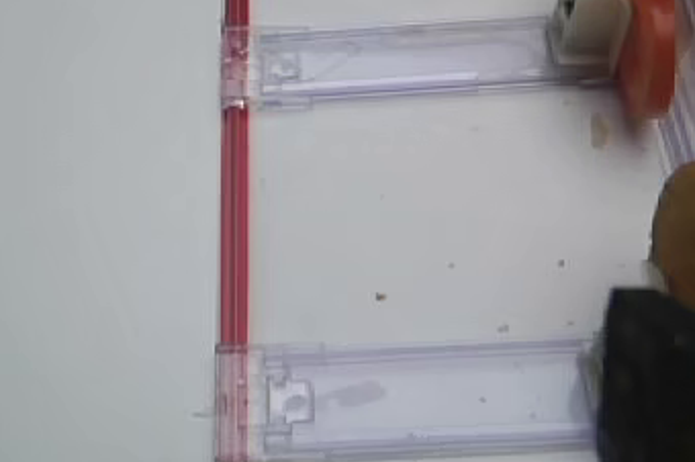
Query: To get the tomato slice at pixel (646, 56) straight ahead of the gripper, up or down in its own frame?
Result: down
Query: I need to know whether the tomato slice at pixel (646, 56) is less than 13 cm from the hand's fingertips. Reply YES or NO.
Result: NO
